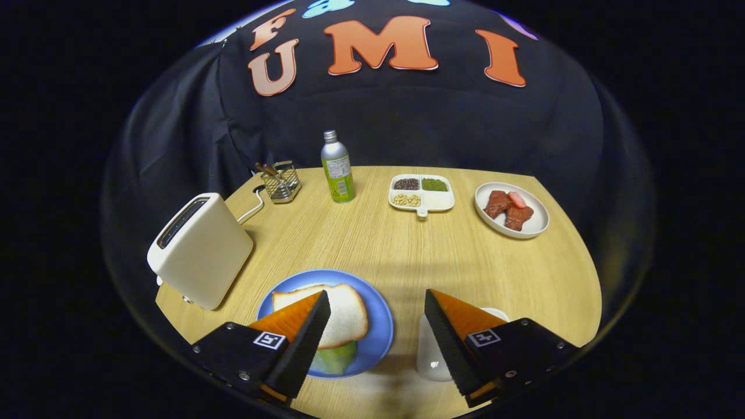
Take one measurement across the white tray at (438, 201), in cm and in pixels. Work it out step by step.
Physical size ≈ 16.3 cm
Edge pixels: (388, 194), (453, 196)
Size in pixels = √((453 − 388)² + (196 − 194)²) = 65 px
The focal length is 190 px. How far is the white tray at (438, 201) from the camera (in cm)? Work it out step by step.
Depth = focal length × physical size ÷ size in pixels = 190 × 16.3 ÷ 65 = 47.6 cm
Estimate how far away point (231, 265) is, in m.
0.281
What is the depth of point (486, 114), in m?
0.468
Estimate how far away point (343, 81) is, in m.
0.490
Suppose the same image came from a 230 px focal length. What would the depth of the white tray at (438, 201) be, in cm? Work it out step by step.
Depth = focal length × physical size ÷ size in pixels = 230 × 16.3 ÷ 65 = 57.7 cm
